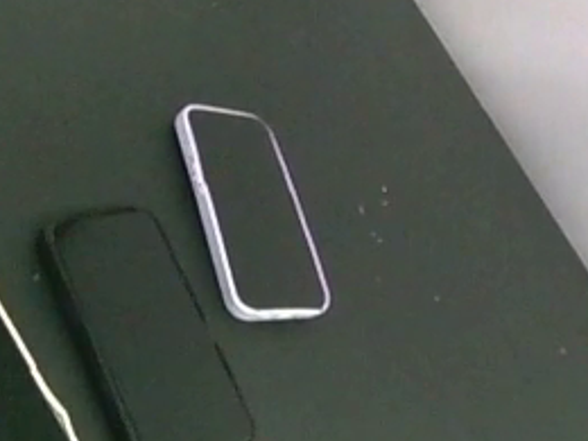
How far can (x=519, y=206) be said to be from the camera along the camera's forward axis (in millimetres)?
802

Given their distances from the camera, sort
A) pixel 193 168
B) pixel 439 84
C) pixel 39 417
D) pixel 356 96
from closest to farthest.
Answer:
pixel 39 417 < pixel 193 168 < pixel 356 96 < pixel 439 84

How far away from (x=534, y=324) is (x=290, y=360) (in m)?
0.265

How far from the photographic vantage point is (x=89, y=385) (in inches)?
17.83

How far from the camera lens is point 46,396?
0.427 meters

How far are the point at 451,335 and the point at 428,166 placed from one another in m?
0.163

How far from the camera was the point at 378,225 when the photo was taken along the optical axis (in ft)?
2.172

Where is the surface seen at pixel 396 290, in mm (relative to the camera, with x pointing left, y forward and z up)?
(-74, 634, -49)

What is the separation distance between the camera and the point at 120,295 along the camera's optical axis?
0.477m

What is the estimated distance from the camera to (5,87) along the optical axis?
51.9 centimetres

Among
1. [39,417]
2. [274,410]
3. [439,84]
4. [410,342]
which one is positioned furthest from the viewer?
[439,84]

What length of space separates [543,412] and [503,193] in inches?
8.48

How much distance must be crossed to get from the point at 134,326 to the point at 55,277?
0.156 feet

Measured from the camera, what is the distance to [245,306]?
527 millimetres

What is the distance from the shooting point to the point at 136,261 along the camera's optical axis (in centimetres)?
49.6

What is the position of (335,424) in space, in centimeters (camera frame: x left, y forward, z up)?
(-2.5, 53.5, -11.9)

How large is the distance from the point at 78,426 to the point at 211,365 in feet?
0.262

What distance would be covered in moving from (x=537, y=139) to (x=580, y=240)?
0.112 m

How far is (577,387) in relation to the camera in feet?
2.318

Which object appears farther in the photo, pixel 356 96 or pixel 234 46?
pixel 356 96

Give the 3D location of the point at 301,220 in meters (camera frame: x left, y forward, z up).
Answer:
(-0.006, 0.596, 0.001)

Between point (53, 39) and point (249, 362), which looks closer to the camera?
point (249, 362)

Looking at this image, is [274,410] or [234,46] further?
[234,46]
